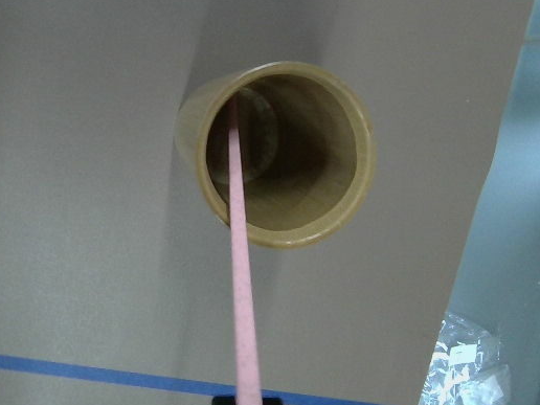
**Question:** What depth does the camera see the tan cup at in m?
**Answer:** Close to 0.312 metres.

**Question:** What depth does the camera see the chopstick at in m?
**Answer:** Close to 0.176 metres.

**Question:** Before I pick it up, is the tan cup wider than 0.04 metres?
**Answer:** yep

